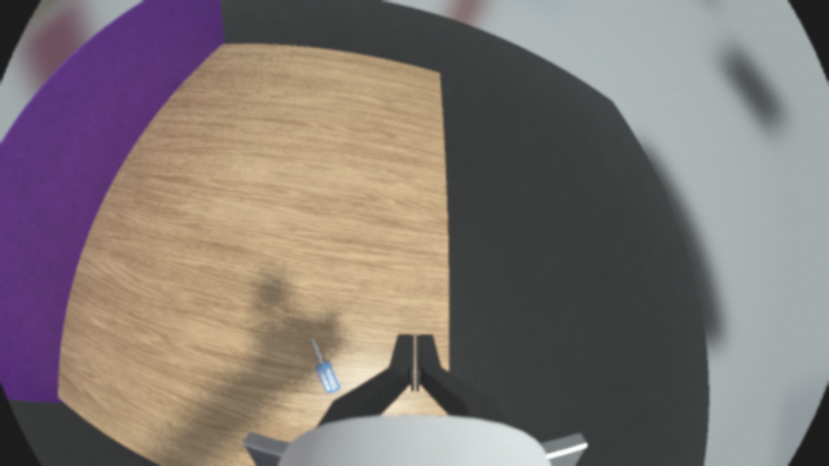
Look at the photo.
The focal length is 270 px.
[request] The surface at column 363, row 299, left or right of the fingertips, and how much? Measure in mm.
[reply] left 79 millimeters
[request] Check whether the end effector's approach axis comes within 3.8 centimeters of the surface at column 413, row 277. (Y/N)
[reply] N
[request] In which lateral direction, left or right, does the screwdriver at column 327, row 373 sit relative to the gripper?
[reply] left
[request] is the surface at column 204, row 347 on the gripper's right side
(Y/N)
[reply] N
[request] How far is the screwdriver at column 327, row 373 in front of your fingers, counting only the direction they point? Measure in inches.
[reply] roughly 6.5 inches
